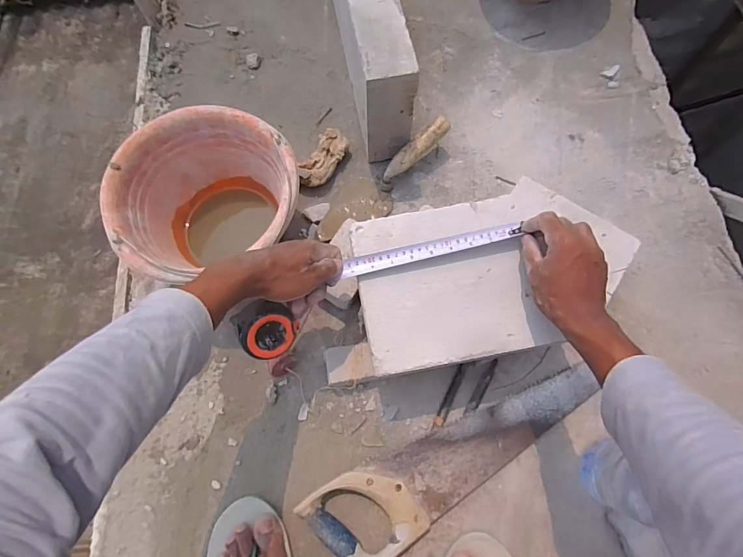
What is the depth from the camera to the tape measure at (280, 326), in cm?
51.1
